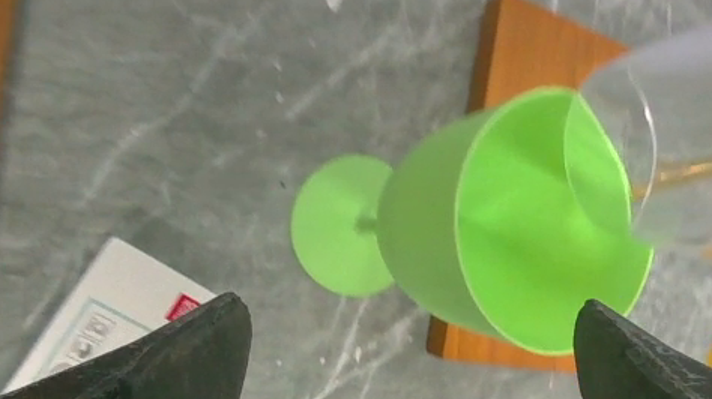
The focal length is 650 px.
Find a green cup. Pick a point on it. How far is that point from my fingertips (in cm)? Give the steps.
Where the fingertips would meet: pixel (410, 306), depth ~ 14.9 cm
Green cup: pixel (427, 230), depth ~ 20.0 cm
Ahead = object depth - fingertip depth = 20.0 - 14.9 = 5.1 cm
Right of the fingertips ~ 0.3 cm
Down from the fingertips ~ -1.8 cm
Straight-line distance = sqrt(ahead**2 + right**2 + down**2) = sqrt(5.1**2 + 0.3**2 + (-1.8)**2) = 5.4 cm
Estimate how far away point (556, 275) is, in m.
0.239
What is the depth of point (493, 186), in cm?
25.6
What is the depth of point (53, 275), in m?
0.276
